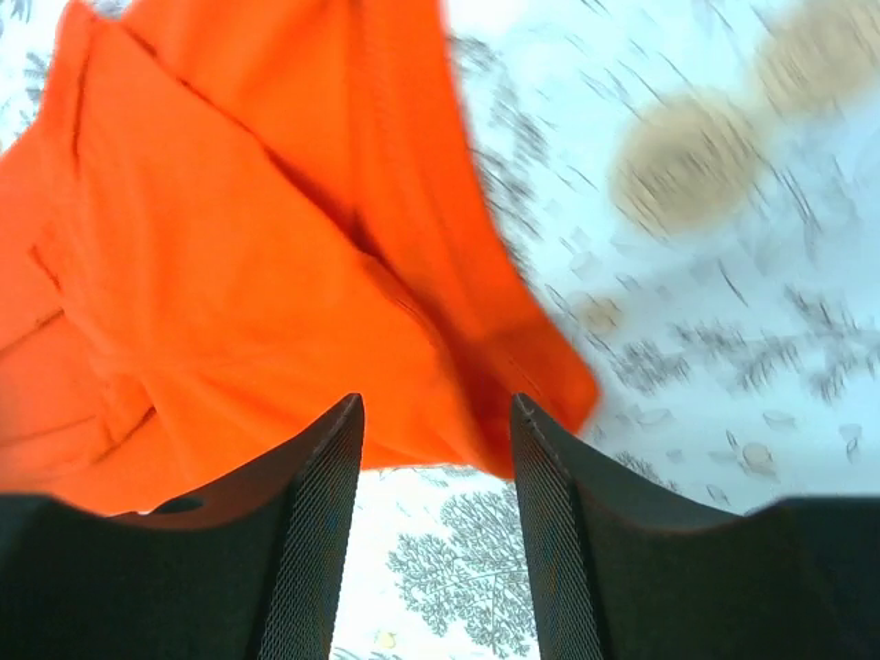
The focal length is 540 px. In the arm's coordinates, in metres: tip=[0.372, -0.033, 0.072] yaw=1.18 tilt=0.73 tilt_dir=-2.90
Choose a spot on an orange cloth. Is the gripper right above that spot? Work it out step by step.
Orange cloth: at (249, 234)
Going straight down, the gripper lands at: (500, 355)
Offset right in the image: about -0.118 m
Offset up in the image: about 0.036 m
Image right, in the arm's axes = (cos(yaw), sin(yaw)) = (cos(1.18), sin(1.18)) = (0.381, 0.925)
Image up, in the arm's axes = (-sin(yaw), cos(yaw)) = (-0.925, 0.381)
Move = offset right * image right + offset up * image up = -0.118 * (0.381, 0.925) + 0.036 * (-0.925, 0.381) = (-0.078, -0.095) m
New position = tip + move = (0.372, -0.033) + (-0.078, -0.095) = (0.294, -0.128) m
Distance to move = sqrt((-0.078)^2 + (-0.095)^2) = 0.123 m
Lined up (within 0.02 m)? 0.123 >= 0.02, so no
